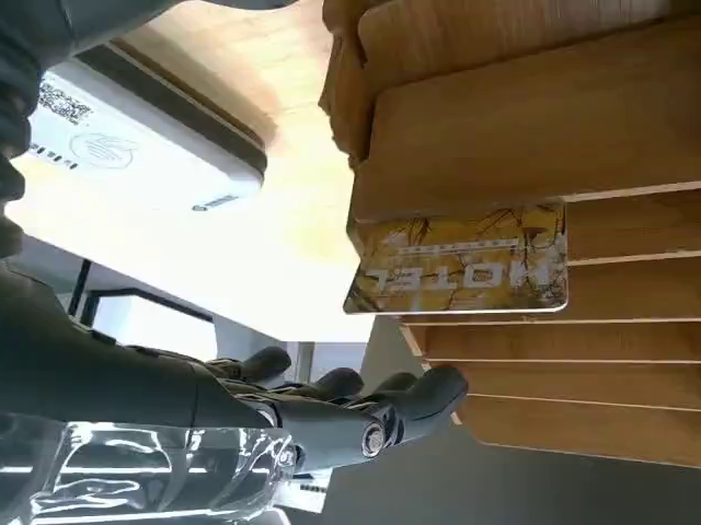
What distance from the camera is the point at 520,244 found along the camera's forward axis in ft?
0.390

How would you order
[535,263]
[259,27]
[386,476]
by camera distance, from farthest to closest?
[386,476] → [259,27] → [535,263]

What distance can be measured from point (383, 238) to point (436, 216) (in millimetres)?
17

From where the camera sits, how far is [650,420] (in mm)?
199

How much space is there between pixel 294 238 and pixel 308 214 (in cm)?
4.8

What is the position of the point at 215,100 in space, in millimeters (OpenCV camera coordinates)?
(-65, -78, 226)

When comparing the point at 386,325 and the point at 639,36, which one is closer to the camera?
the point at 639,36

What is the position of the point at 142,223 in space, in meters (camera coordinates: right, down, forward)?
(-0.160, -0.030, 0.363)

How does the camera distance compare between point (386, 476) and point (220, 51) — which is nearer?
point (220, 51)

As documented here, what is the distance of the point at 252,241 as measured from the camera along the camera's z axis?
378 mm

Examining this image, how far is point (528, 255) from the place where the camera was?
0.115 meters

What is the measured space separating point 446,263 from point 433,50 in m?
0.074

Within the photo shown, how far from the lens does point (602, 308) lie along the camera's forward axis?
0.155 meters

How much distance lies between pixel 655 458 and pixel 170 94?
0.259 metres

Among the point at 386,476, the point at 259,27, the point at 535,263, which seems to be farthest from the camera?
the point at 386,476

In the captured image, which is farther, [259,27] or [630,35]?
[259,27]

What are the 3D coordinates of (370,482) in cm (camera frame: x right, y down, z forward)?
(1.4, 15.5, 33.2)

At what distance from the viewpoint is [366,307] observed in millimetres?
122

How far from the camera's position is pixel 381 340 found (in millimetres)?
402

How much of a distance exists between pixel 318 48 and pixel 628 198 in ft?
0.423

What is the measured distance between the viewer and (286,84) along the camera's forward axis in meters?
0.212

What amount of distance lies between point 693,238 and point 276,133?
0.607 ft

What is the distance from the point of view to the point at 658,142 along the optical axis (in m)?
0.118
